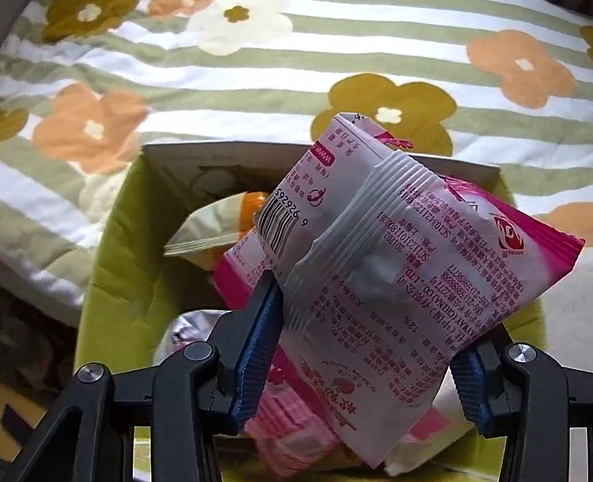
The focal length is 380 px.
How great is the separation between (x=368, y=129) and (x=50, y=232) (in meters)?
0.649

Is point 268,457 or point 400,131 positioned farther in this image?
point 400,131

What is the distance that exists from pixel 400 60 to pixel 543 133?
0.355 m

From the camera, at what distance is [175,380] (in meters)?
0.075

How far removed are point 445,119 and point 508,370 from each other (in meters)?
0.692

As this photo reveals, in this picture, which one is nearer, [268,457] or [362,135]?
[362,135]

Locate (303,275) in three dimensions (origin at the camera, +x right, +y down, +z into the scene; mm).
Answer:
(2, 9, 100)

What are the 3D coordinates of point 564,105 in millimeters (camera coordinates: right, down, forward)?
(599, -293, 655)

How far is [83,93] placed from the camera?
0.705m

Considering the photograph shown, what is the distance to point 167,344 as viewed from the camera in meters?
0.262

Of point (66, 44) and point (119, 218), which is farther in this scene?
point (66, 44)

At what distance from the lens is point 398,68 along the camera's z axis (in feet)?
2.386

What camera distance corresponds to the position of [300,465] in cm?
19.7

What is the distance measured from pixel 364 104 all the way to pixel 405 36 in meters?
0.260

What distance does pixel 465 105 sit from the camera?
2.220ft

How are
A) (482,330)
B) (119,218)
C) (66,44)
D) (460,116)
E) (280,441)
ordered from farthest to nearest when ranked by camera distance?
(66,44) > (460,116) > (119,218) > (280,441) > (482,330)

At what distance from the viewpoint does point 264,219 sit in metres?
0.113

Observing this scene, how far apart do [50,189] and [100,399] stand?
0.668 metres

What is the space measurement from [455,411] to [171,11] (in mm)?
1109

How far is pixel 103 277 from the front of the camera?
0.851 ft

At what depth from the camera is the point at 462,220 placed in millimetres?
83

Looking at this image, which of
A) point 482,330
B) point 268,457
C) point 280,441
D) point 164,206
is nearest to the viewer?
point 482,330

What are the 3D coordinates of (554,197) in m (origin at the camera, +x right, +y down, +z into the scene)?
(0.460, -0.066, 0.562)
